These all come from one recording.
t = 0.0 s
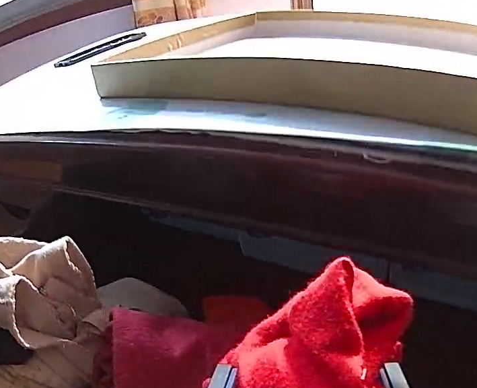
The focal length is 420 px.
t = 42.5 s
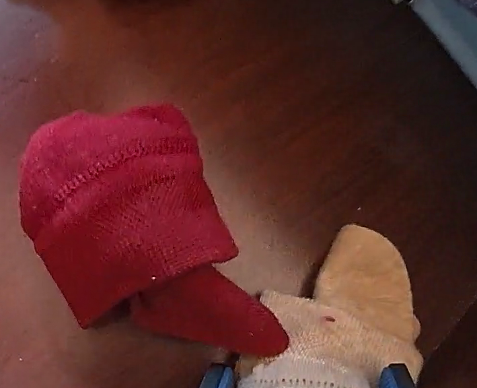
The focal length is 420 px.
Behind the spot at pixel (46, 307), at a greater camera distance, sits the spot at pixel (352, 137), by 3.0 centimeters.
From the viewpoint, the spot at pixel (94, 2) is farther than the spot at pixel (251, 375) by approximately 4.7 centimeters.
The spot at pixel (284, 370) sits 9.9 centimeters from the camera.
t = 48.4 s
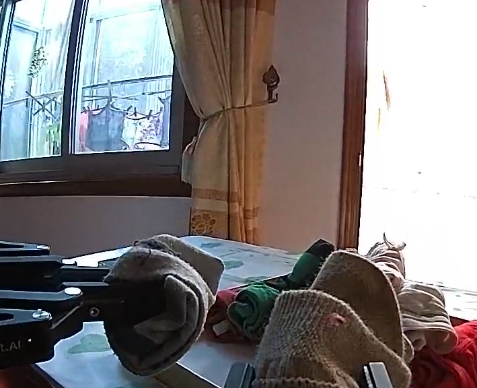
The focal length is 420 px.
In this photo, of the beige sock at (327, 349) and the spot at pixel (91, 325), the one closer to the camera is the beige sock at (327, 349).
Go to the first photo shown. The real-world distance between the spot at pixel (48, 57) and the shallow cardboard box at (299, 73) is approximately 134.0 centimeters.
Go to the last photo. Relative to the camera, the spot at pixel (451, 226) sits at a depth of 259.0 centimeters.
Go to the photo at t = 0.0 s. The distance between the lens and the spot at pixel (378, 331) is 10.8 centimeters.
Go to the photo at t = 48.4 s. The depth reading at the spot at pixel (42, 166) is 172.4 centimeters.
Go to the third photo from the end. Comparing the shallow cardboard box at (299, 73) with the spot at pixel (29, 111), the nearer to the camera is the shallow cardboard box at (299, 73).
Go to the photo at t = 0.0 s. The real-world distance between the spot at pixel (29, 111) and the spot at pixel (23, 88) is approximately 16.8 centimeters.
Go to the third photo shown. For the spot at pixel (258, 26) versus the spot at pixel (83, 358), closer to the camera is the spot at pixel (83, 358).
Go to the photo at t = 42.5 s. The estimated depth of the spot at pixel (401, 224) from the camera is 13.9 centimeters.
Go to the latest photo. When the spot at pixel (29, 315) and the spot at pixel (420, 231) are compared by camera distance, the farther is the spot at pixel (420, 231).
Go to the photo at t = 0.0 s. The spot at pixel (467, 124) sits 15.3 centimeters from the camera.
